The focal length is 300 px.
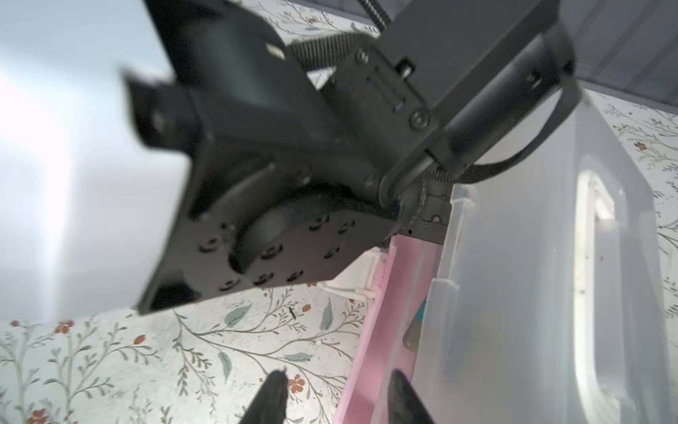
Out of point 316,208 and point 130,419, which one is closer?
point 316,208

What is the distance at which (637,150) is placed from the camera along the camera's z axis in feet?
1.392

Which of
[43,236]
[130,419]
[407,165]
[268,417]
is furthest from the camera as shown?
[130,419]

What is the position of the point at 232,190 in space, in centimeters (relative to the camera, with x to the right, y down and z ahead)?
(-2.2, -0.4, 6.2)

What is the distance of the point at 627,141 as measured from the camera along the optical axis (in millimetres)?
431

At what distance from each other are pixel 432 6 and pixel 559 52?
0.157 ft

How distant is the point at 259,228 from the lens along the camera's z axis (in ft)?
0.239

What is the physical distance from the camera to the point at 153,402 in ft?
0.920

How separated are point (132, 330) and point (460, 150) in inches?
13.68

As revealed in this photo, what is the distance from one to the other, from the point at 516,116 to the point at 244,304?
293 mm

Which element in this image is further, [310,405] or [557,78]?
[310,405]

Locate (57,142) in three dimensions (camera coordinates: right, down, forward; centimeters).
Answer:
(-3.9, -0.9, 4.2)

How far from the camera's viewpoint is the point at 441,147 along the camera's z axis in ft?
0.387

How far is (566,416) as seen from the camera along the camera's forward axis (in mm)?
114

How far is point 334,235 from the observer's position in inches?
3.54

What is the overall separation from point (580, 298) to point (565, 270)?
0.040 ft

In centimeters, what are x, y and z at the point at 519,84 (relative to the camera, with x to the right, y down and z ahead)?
(6.7, -4.4, 11.3)

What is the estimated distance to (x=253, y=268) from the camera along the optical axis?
78 mm

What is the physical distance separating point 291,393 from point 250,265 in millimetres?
257

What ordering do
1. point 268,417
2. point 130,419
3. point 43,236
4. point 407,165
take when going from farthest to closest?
point 130,419 → point 407,165 → point 268,417 → point 43,236

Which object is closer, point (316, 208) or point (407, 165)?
point (316, 208)

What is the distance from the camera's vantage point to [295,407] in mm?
280

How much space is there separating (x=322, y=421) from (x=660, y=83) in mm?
662
